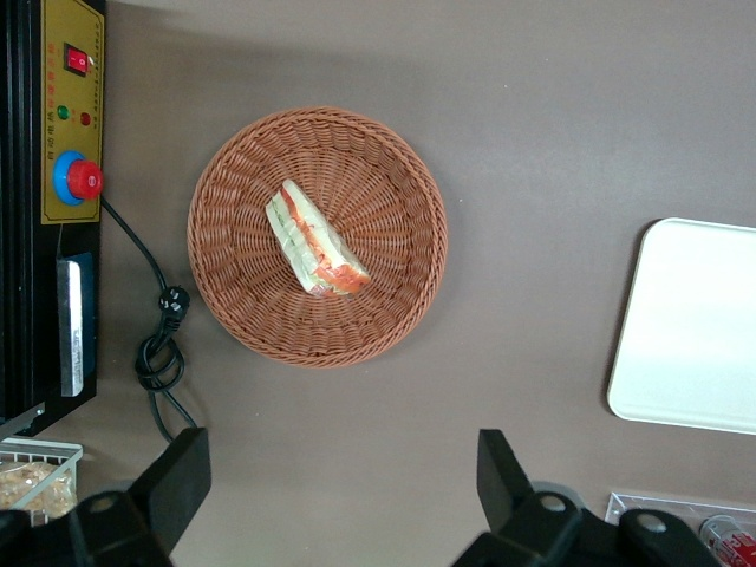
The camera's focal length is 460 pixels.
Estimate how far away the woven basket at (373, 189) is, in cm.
51.5
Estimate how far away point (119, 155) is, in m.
0.550
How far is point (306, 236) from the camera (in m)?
0.469
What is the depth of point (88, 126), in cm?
50.3
